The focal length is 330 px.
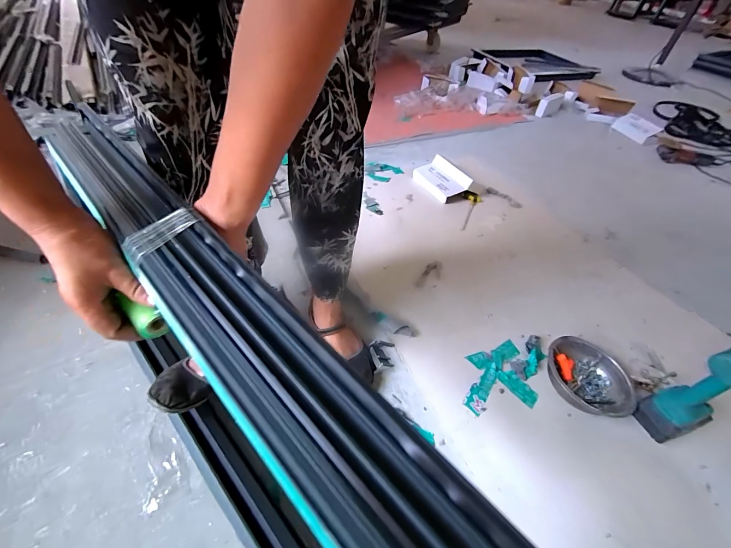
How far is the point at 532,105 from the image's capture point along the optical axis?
6.453ft

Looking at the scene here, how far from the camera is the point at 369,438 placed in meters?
0.21

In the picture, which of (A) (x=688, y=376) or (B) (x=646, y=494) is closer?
(B) (x=646, y=494)

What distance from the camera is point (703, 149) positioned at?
175.6 cm

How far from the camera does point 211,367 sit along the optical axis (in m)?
0.24

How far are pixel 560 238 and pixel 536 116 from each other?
1163 millimetres

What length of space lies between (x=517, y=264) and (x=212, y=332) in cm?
106.9

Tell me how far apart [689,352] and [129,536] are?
1212 mm

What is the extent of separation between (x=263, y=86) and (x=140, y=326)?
0.26 m

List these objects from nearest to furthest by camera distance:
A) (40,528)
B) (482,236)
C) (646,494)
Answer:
1. (40,528)
2. (646,494)
3. (482,236)

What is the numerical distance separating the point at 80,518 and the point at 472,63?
2.94 m

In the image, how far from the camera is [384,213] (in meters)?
1.13

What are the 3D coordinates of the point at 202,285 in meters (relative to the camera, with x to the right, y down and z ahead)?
(-0.138, 0.010, 0.276)

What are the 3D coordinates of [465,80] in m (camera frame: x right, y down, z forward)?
(0.679, -1.312, 2.205)

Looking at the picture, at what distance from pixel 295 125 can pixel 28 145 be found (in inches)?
9.08

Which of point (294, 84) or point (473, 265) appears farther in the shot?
point (473, 265)

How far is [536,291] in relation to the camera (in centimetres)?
104.1

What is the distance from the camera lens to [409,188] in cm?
127.2

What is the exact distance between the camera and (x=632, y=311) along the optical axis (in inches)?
35.31

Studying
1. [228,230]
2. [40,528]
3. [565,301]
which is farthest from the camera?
[565,301]

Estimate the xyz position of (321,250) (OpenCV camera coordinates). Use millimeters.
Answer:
(-83, -44, 620)

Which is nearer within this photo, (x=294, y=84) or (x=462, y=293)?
(x=294, y=84)

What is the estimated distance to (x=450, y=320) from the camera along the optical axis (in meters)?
0.94
